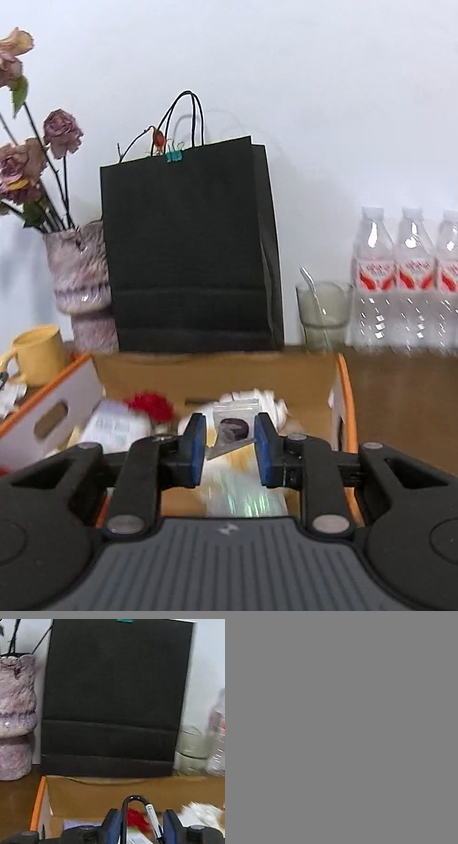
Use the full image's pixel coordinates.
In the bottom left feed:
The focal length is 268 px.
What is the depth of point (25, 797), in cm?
44.2
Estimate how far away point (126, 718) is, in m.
0.477
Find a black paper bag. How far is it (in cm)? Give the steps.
Location: (118, 692)
Opposite edges: (43, 689), (183, 704)
Size in pixels = √((183 − 43)² + (704 − 689)²) = 141 px
Actual size ≈ 25.1 cm
Depth = focal length × actual size ÷ size in pixels = 268 × 25.1 ÷ 141 = 47.7 cm
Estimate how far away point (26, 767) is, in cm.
50.7
